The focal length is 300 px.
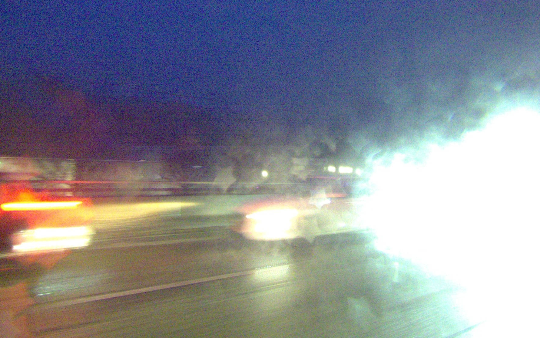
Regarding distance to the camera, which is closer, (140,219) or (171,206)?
(140,219)

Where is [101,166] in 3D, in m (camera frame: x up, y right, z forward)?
(0.40, -25.83, 45.46)

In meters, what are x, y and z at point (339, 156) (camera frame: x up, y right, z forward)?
(2.80, 16.53, 71.13)

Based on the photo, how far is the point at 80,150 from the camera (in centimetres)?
3199

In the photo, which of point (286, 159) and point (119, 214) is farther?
point (286, 159)

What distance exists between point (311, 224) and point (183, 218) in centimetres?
321

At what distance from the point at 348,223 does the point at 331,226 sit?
0.51 meters

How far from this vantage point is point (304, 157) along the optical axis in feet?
248

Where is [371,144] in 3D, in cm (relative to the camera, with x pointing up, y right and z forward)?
(233, 1006, 2968)

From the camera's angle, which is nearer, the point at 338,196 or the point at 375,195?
the point at 338,196

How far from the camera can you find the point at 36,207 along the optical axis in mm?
3883

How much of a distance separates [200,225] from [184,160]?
28877mm

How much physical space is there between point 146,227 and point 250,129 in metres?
32.8

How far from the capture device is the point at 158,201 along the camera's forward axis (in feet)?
23.3

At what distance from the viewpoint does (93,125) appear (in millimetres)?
31956

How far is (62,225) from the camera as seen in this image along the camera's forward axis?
3978mm

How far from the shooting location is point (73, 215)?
4.04m

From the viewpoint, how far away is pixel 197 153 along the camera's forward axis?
35234mm

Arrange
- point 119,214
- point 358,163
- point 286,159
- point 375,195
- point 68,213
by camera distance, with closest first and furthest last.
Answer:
point 68,213 → point 119,214 → point 375,195 → point 358,163 → point 286,159

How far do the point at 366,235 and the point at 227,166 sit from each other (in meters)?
30.4

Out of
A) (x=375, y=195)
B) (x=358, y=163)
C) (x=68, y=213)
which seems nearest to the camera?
(x=68, y=213)

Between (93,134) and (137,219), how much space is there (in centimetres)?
3012

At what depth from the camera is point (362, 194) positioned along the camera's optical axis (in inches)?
278
